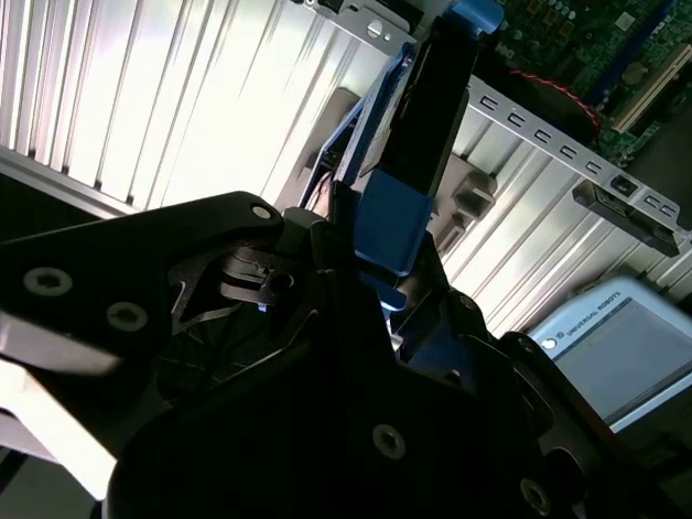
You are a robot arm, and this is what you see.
Which is the more faraway one, pixel (43,501) or pixel (450,368)?
A. pixel (450,368)
B. pixel (43,501)
Answer:
B
How far off is pixel (110,96) from whoever took this picture?
A. 464 mm
B. 320 mm
Answer:
A
At what distance from the camera does pixel (598,77) appear?
A. 66 mm
B. 223 mm
C. 409 mm
D. 122 mm
Answer:
C
Is the camera closer to pixel (529,312) than to pixel (355,251)?
A. Yes
B. No
Answer:
B
How far apart, point to point, are pixel (450,368) and pixel (355,251)?
A. 40 mm
B. 28 mm
Answer:
A
